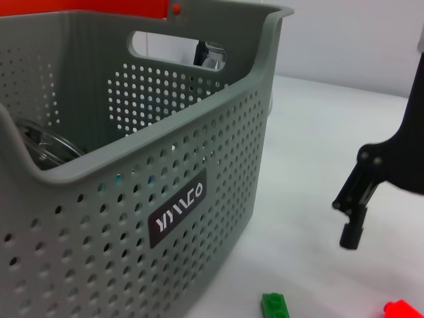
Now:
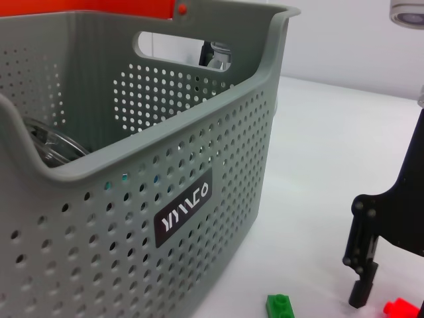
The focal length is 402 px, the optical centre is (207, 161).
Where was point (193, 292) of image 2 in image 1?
[188, 292]
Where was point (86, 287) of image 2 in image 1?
[80, 289]
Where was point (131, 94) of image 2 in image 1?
[125, 94]
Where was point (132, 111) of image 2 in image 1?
[126, 111]
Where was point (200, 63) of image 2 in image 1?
[194, 63]
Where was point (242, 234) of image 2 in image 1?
[237, 233]
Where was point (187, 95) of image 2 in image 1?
[182, 95]
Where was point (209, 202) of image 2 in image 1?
[203, 202]
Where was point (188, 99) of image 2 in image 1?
[183, 98]
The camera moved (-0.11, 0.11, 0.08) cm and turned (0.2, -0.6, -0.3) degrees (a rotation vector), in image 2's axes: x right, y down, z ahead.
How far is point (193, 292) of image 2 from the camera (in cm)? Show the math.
Same point in image 1: (188, 292)
Lens distortion: small
Without the rotation = (188, 292) rotated by (-0.2, 0.6, 0.3) degrees = (192, 293)
Parallax in x = 192 − 193 = -1 px, too small to triangulate
Estimated depth ≈ 27.5 cm
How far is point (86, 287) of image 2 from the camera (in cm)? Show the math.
Same point in image 1: (80, 289)
Lens distortion: small
Without the rotation = (80, 289) rotated by (-0.2, 0.6, 0.3) degrees = (84, 289)
Parallax in x = 84 − 86 = -2 px, too small to triangulate
Estimated depth ≈ 16.8 cm
